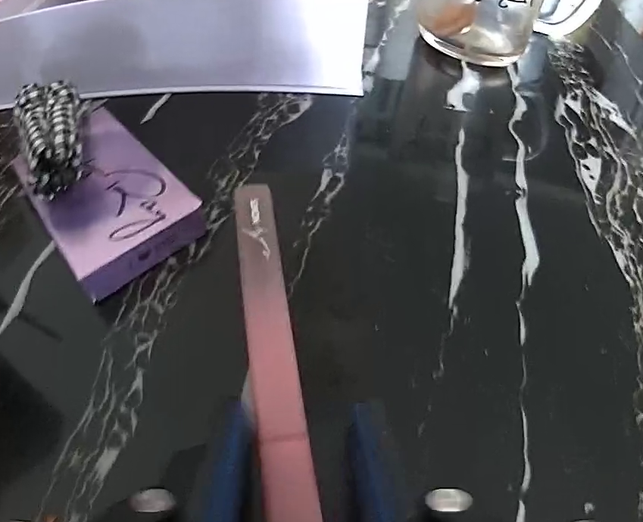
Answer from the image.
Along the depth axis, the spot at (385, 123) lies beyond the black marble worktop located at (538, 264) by 48 mm.
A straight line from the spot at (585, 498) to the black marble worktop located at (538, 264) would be 89 mm long.
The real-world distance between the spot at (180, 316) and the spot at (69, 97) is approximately 109 mm.
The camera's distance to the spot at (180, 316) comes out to 146 mm.
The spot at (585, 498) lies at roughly 113 mm from the camera.
